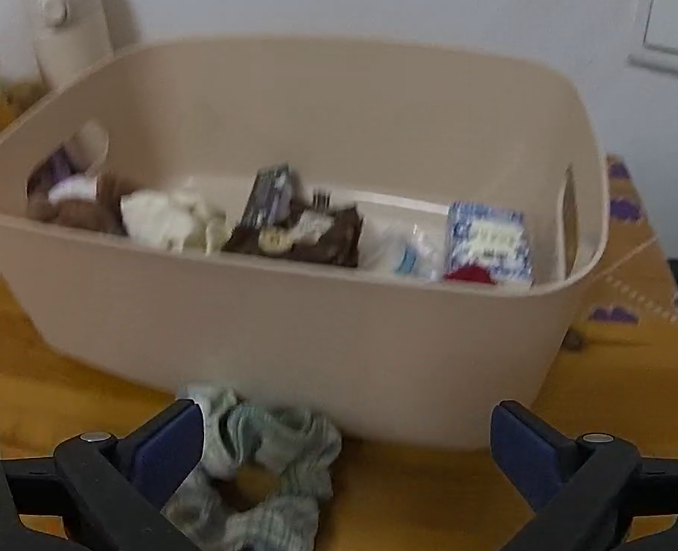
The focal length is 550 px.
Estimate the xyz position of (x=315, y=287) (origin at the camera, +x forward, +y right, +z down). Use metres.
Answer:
(0.173, -0.007, 0.004)

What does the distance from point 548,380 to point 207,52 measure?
0.962 ft

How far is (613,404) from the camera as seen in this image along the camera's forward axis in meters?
0.262

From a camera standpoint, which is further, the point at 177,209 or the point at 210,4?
the point at 210,4

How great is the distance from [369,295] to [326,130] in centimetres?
22.2

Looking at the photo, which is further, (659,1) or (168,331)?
(659,1)

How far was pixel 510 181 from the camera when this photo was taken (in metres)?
0.342

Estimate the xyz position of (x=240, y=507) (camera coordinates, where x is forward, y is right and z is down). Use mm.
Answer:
(231, -44, 102)

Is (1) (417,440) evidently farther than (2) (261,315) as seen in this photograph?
Yes

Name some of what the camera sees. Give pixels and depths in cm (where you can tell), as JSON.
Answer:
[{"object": "scrunchie", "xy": [257, 484]}, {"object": "blue box", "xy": [489, 245], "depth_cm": 31.5}, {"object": "container", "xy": [284, 323], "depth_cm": 19.0}]

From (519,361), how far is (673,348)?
0.162 meters

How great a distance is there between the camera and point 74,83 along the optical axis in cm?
31.1

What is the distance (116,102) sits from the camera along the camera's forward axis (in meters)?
0.348

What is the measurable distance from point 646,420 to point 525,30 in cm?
29.4

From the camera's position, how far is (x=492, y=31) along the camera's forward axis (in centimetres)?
39.1

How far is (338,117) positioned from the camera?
0.358 metres

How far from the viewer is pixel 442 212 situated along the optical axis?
0.371m

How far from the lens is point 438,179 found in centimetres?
36.3
